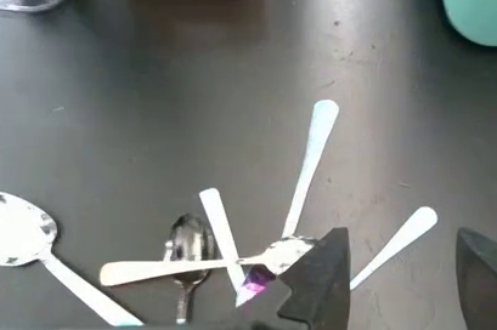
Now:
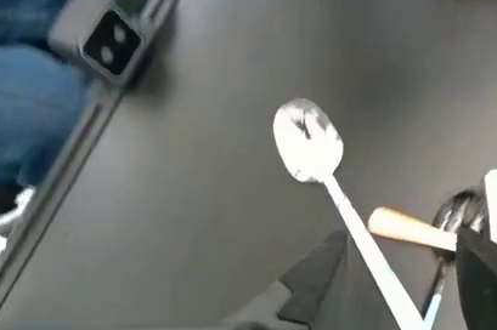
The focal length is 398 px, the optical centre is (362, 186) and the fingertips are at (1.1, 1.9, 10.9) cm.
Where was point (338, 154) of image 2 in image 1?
[51, 231]
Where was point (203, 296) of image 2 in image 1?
out of view
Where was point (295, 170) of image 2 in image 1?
[5, 257]
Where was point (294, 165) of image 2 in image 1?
[2, 253]
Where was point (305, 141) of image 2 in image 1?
[7, 228]
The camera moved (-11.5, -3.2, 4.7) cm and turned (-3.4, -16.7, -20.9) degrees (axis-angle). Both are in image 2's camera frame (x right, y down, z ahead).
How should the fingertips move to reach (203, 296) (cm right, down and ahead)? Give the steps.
Same point in image 1: out of view, so can't triangulate
Depth by eye: about 27.1 cm
Right of the camera = (x - centre x) * depth / focal length = (203 - 362) * 27.1 / 398 = -10.8 cm
Down from the camera = (y - centre y) * depth / focal length = (296 - 186) * 27.1 / 398 = 7.5 cm
From the fingertips = (right, down, depth) - fingertips = (-10.8, 7.5, 27.1) - (1.1, 1.9, 10.9) = (-11.9, 5.6, 16.2) cm
Between the fingers? no
